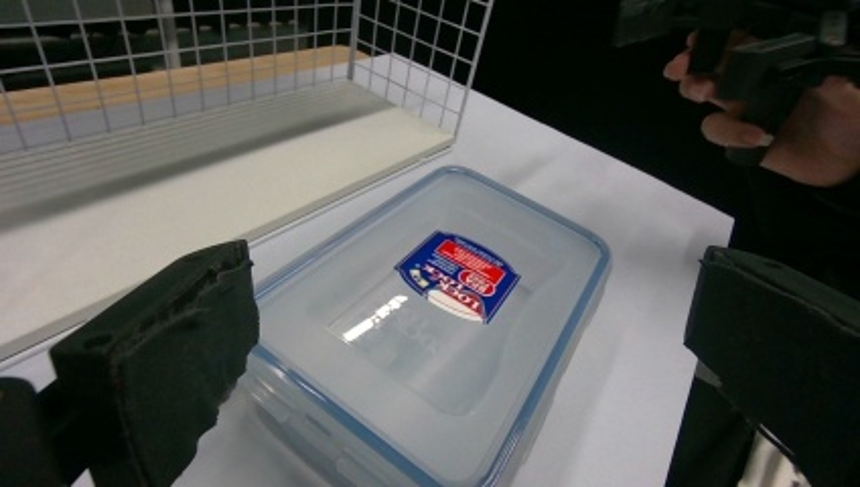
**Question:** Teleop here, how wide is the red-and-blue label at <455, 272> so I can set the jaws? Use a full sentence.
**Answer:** To grasp the red-and-blue label at <455, 272>, the gripper must open about 5.0 centimetres.

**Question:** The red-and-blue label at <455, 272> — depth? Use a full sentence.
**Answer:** Looking through the camera, the red-and-blue label at <455, 272> is about 21.9 centimetres away.

